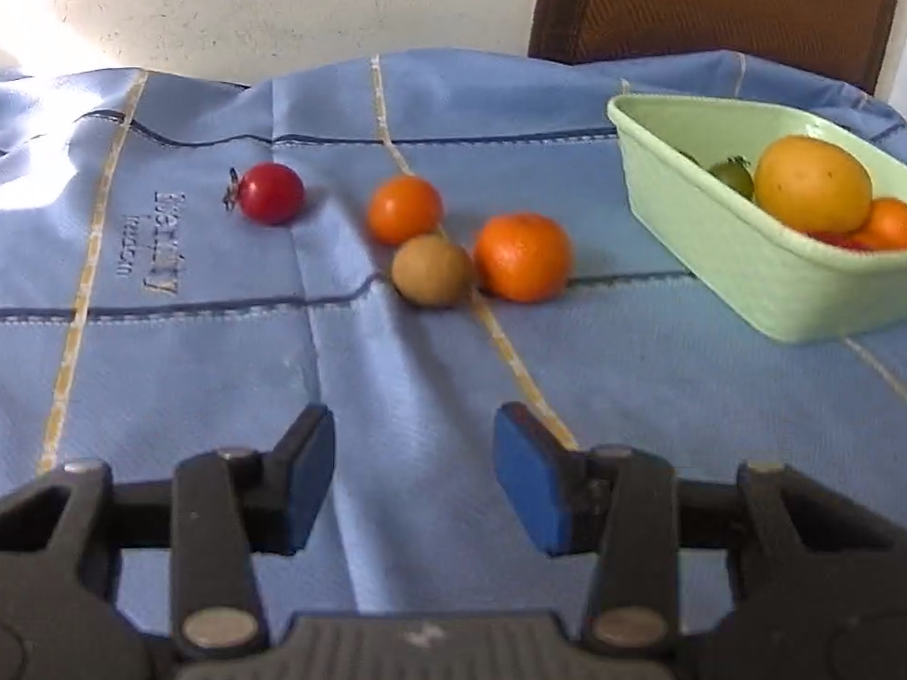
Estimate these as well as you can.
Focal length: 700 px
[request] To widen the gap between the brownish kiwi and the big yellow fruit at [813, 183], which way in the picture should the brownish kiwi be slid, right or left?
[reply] left
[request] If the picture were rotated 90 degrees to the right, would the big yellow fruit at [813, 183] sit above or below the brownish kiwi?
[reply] below
